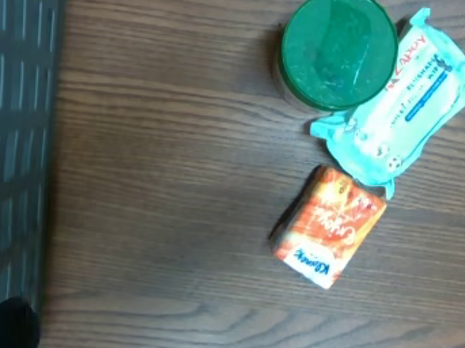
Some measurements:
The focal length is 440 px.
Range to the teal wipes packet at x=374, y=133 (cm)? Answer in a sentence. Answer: Seen from the camera, the teal wipes packet at x=374, y=133 lies at a depth of 30.5 centimetres.
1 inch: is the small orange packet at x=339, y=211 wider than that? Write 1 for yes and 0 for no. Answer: 1
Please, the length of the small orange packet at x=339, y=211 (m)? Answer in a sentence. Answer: In the real world, the longest dimension of the small orange packet at x=339, y=211 is about 0.073 metres.
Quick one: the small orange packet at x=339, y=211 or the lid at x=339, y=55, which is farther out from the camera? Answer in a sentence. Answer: Between the lid at x=339, y=55 and the small orange packet at x=339, y=211, the object deeper in the scene is the small orange packet.
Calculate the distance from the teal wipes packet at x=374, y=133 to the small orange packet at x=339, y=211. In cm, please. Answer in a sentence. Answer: The Euclidean distance from the teal wipes packet at x=374, y=133 to the small orange packet at x=339, y=211 measures 5.9 centimetres.
